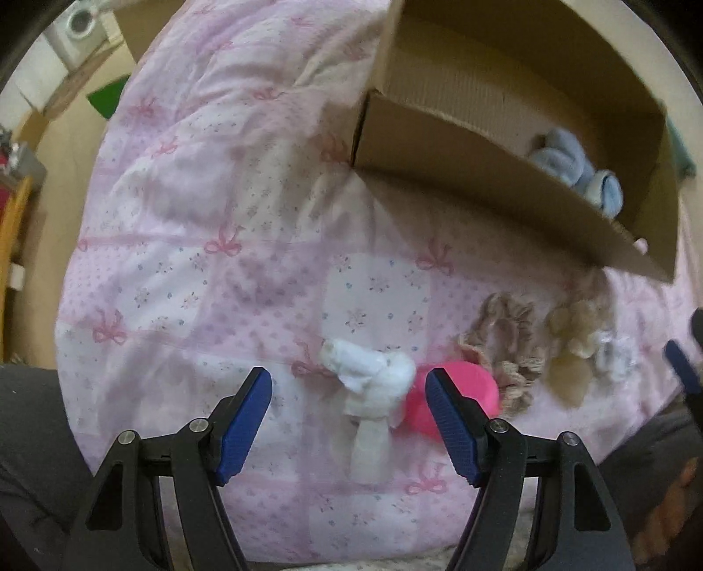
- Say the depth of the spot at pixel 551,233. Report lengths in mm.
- around 162 millimetres
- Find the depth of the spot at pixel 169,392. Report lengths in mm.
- around 117 millimetres
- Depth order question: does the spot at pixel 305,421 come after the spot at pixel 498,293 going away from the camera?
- no
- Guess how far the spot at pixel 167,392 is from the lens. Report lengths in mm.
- around 116 millimetres
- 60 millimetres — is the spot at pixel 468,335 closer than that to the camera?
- no
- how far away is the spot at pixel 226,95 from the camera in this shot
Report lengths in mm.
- around 148 millimetres
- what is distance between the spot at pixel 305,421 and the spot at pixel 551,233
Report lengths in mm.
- around 214 millimetres
